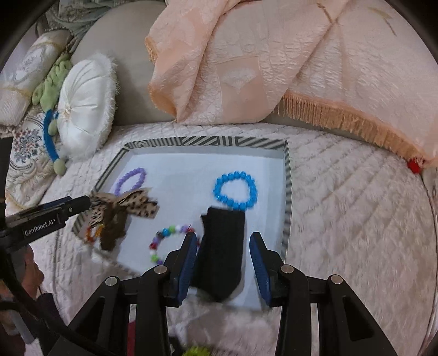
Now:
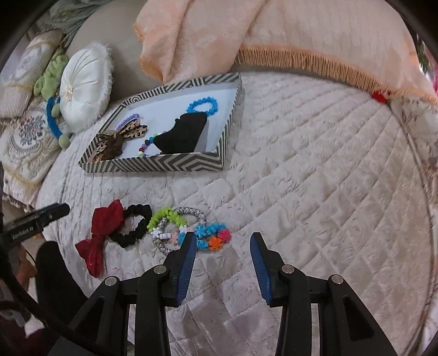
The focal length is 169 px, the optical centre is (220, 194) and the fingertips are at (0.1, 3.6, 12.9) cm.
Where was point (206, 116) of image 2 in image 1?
[244, 214]
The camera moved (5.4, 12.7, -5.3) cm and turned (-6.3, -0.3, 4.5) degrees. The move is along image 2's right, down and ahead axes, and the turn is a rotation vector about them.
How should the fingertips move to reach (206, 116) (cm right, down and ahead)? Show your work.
Match in image 1: (244, 214)
Lens distortion: too large to triangulate
Depth by eye ≈ 25.2 cm
Right of the camera ≈ -2.2 cm
Down from the camera ≈ -12.6 cm
Offset = (right, down, depth) − fingertips = (-2.2, -12.6, 25.2) − (0.1, 3.6, 12.9) = (-2.3, -16.2, 12.3) cm
Between the fingers? no
